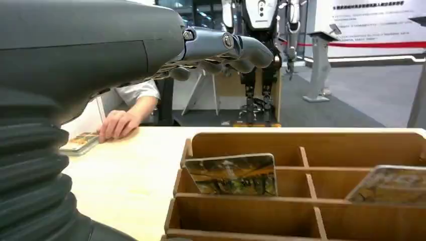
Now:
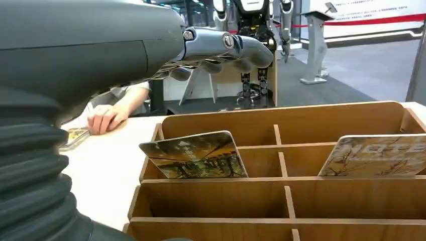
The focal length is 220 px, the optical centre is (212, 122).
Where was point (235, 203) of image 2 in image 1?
[265, 220]
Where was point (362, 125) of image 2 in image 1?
[383, 152]
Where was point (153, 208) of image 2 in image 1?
[183, 220]
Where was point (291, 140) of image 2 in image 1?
[316, 162]
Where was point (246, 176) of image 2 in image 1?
[276, 195]
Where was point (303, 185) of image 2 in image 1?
[331, 207]
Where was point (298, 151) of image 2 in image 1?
[324, 174]
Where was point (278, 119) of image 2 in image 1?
[304, 142]
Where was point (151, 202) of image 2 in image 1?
[182, 215]
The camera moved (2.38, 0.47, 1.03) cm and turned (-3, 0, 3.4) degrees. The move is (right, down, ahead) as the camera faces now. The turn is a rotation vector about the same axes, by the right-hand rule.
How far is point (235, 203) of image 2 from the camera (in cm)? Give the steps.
Match in image 1: (265, 220)
Lens distortion: small
Without the rotation = (265, 220) rotated by (3, 0, -3.4) degrees = (269, 203)
Disparity in x = 269 - 235 = 34 px
Pixels from centre = 269 - 212 = 57 px
Depth = (focal length × move right - pixels from centre × move ahead) / disparity = (220 × 2.38 - 57 × 1.03) / 34 = (523.6 - 58.71) / 34 = 464.89 / 34 = 13.7 cm
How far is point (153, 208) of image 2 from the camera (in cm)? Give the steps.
Match in image 1: (183, 220)
Lens distortion: small
Without the rotation = (183, 220) rotated by (3, 0, -3.4) degrees = (189, 208)
Disparity in x = 189 - 153 = 36 px
Pixels from centre = 189 - 212 = -23 px
Depth = (focal length × move right - pixels from centre × move ahead) / disparity = (220 × 2.38 - (-23) × 1.03) / 36 = (523.6 - (-23.69)) / 36 = 547.29 / 36 = 15.2 cm
